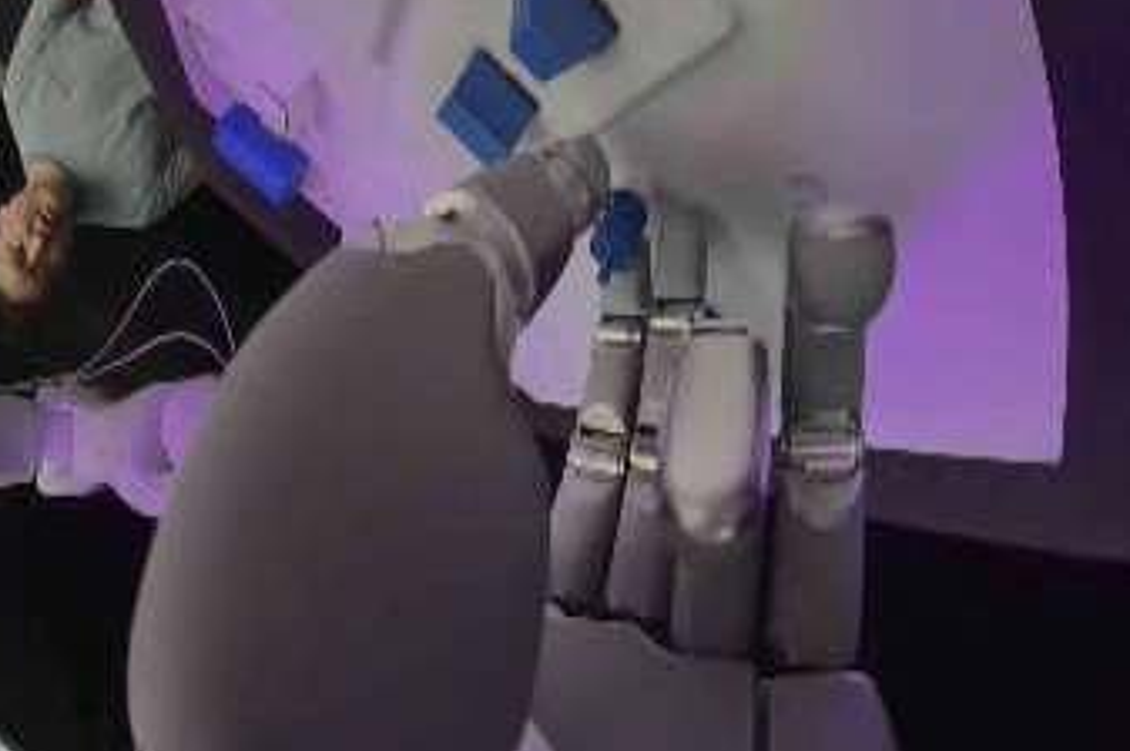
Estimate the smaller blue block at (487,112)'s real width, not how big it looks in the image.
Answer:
Roughly 1.9cm
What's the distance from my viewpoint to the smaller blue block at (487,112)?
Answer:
Roughly 11.2cm
